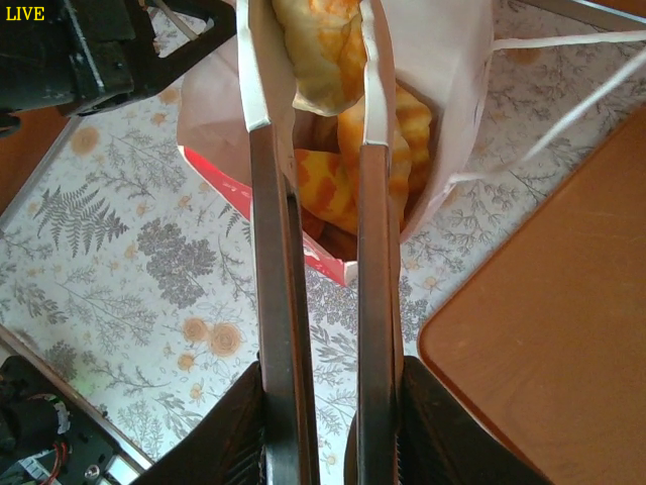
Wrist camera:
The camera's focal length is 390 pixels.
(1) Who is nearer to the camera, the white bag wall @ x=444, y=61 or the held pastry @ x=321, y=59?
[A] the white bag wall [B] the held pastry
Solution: [B] the held pastry
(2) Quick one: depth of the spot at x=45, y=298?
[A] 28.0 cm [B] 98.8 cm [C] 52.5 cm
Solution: [C] 52.5 cm
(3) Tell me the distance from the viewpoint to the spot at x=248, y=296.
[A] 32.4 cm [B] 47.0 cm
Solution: [B] 47.0 cm
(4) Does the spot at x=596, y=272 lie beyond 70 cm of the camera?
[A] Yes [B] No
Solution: [B] No
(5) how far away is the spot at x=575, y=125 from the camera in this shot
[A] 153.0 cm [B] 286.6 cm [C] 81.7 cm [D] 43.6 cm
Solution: [D] 43.6 cm
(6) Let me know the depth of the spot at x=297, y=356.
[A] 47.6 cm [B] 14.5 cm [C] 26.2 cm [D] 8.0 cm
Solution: [D] 8.0 cm
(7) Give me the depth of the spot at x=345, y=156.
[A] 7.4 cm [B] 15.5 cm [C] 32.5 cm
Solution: [C] 32.5 cm
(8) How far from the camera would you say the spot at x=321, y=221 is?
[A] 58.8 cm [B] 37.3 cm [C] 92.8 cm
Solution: [B] 37.3 cm
